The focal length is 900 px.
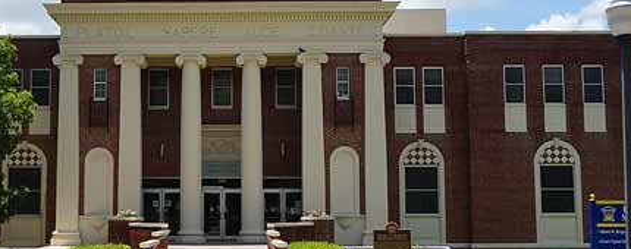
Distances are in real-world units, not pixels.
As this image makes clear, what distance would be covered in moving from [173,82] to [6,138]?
29.4ft

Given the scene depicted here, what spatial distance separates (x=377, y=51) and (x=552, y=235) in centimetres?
1005

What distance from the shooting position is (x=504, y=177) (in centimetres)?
3658

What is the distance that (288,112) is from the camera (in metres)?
37.4

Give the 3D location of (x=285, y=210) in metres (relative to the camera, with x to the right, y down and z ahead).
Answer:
(-1.22, 3.47, 36.45)

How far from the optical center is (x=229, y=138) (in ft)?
122

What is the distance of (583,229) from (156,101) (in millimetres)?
17875

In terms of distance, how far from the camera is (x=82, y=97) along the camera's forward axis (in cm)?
3479

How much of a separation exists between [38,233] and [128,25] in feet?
29.9

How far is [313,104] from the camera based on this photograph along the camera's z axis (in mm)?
35218

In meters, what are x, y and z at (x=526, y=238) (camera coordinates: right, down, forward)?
(8.21, 4.48, 36.31)

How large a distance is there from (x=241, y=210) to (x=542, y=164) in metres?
12.1

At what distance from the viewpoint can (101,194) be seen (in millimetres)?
34201

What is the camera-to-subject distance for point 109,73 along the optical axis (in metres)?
35.0

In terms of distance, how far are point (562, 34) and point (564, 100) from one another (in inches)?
104

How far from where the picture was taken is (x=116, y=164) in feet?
113

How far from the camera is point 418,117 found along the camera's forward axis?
3703cm

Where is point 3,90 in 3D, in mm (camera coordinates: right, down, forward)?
(-10340, -1161, 29128)
